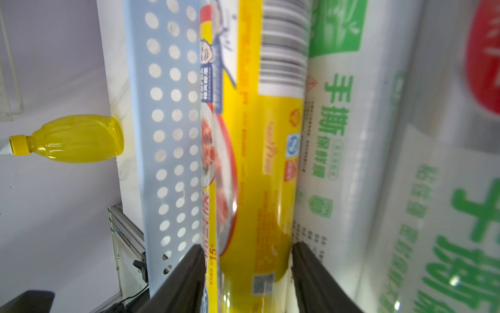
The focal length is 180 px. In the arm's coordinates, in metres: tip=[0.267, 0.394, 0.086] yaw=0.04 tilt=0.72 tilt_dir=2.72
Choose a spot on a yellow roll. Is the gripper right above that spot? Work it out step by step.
Yellow roll: pixel (265, 176)
Going straight down, the gripper lands at: (248, 253)
Offset right in the picture ≈ 0.014 m
Offset up in the picture ≈ 0.044 m
Picture right, in the arm's axes = (cos(yaw), sin(yaw)) = (cos(0.04), sin(0.04)) = (0.999, 0.040)
Picture up, in the arm's axes = (-sin(yaw), cos(yaw)) = (-0.040, 0.999)
Move = offset right · picture right + offset up · picture up = 0.014 · (0.999, 0.040) + 0.044 · (-0.040, 0.999) = (0.012, 0.045) m
New position = tip + move = (0.267, 0.394) + (0.012, 0.045) = (0.279, 0.439) m
Distance to move = √(0.012² + 0.045²) = 0.047 m
Lined up (within 0.02 m)? 0.047 ≥ 0.02, so no
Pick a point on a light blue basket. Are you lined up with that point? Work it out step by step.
Light blue basket: pixel (167, 108)
Going straight down, the gripper lands at: (248, 253)
Offset right in the picture ≈ -0.089 m
Offset up in the picture ≈ 0.076 m
Picture right, in the arm's axes = (cos(yaw), sin(yaw)) = (cos(0.04), sin(0.04)) = (0.999, 0.040)
Picture up, in the arm's axes = (-sin(yaw), cos(yaw)) = (-0.040, 0.999)
Move = offset right · picture right + offset up · picture up = -0.089 · (0.999, 0.040) + 0.076 · (-0.040, 0.999) = (-0.092, 0.072) m
New position = tip + move = (0.267, 0.394) + (-0.092, 0.072) = (0.175, 0.466) m
Distance to move = √((-0.092)² + 0.072²) = 0.117 m
Lined up (within 0.02 m)? 0.117 ≥ 0.02, so no
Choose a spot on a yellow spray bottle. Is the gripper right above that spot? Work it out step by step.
Yellow spray bottle: pixel (75, 138)
Going straight down, the gripper lands at: (248, 253)
Offset right in the picture ≈ -0.383 m
Offset up in the picture ≈ 0.036 m
Picture right, in the arm's axes = (cos(yaw), sin(yaw)) = (cos(0.04), sin(0.04)) = (0.999, 0.040)
Picture up, in the arm's axes = (-sin(yaw), cos(yaw)) = (-0.040, 0.999)
Move = offset right · picture right + offset up · picture up = -0.383 · (0.999, 0.040) + 0.036 · (-0.040, 0.999) = (-0.384, 0.021) m
New position = tip + move = (0.267, 0.394) + (-0.384, 0.021) = (-0.117, 0.415) m
Distance to move = √((-0.384)² + 0.021²) = 0.385 m
Lined up (within 0.02 m)? 0.385 ≥ 0.02, so no
